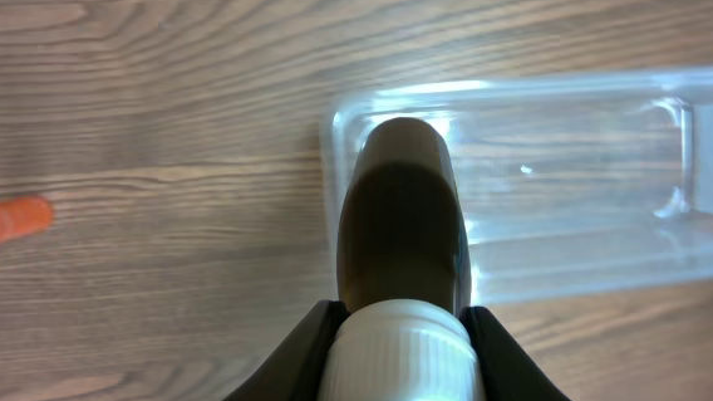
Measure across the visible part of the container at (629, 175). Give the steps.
True span ≈ 19.0 cm
Edges: (559, 75), (572, 293)
Span in the image = √((572 − 559)² + (293 − 75)²) = 218 px
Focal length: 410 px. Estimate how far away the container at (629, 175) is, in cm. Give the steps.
Depth = focal length × true span / span in the image = 410 × 19.0 / 218 = 35.7 cm
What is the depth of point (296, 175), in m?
0.322
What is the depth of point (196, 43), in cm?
30.4
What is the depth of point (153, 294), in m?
0.319
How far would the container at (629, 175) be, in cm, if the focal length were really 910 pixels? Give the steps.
Depth = focal length × true span / span in the image = 910 × 19.0 / 218 = 79.3 cm
